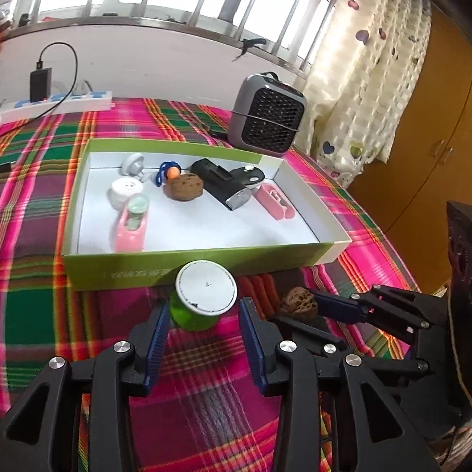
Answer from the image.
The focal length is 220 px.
**Question:** Tell me if the white lid at pixel (206,289) would slide into a 2 centimetres opening without touching the sides. (Y/N)
**Answer:** N

**Question:** So how far away from us is the white lid at pixel (206,289) in this picture in centimetres?
**Answer:** Its depth is about 12 centimetres.

**Question:** What depth would a depth sensor at the camera report for the green-sided box at pixel (91,266) in centimetres?
**Answer:** Roughly 11 centimetres from the viewpoint.

**Question:** Next, the distance between the white lid at pixel (206,289) and the green-sided box at pixel (91,266). Measure in centimetres.
**Answer:** approx 6 centimetres

